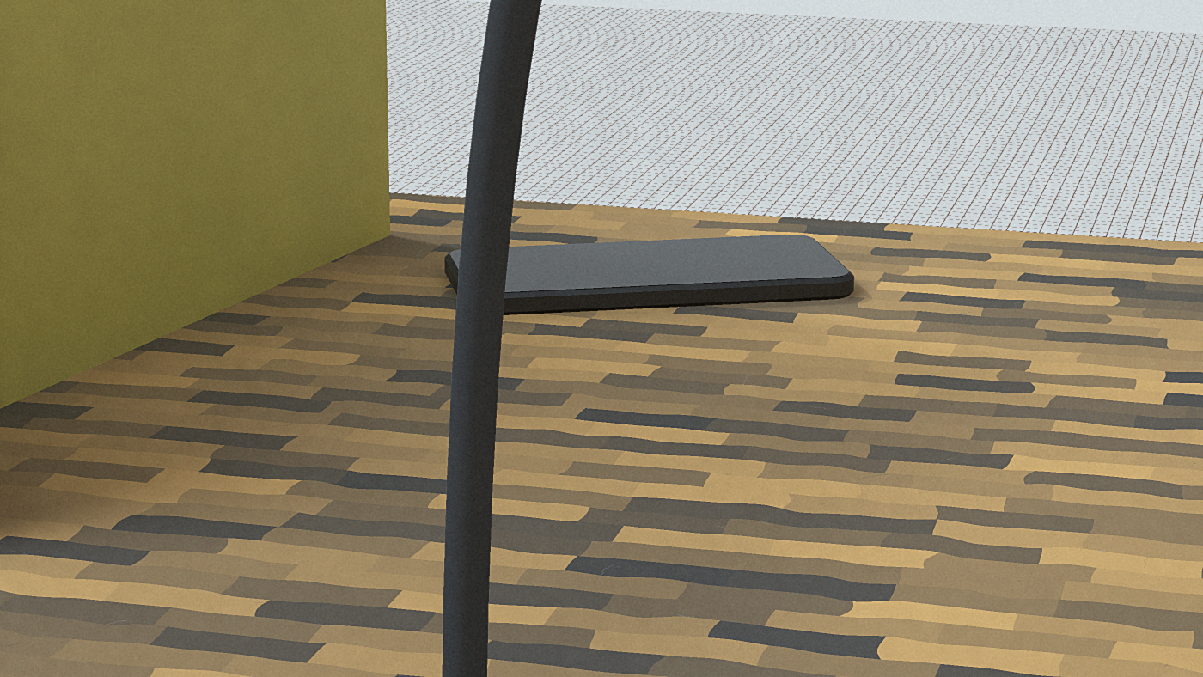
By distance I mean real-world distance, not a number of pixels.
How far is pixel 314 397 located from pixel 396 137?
3.487 m

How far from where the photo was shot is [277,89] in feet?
3.355

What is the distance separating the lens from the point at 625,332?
0.978 metres

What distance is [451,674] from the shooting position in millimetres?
530

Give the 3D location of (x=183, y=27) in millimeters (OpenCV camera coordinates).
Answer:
(-140, -104, 962)

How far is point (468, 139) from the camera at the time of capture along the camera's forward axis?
4.359 meters

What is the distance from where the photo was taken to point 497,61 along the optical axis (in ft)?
1.583

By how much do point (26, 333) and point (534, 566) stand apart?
0.225m

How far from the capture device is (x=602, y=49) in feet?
16.760

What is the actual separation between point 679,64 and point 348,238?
12.866 feet

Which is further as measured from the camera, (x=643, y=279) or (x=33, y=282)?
(x=643, y=279)

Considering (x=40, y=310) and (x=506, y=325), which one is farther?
(x=506, y=325)

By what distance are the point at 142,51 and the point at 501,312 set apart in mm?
464

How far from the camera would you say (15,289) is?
893mm

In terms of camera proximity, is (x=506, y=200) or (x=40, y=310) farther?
(x=40, y=310)

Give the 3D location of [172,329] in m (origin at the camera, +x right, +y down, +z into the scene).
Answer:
(-0.146, -0.003, 0.978)

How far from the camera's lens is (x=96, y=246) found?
36.65 inches
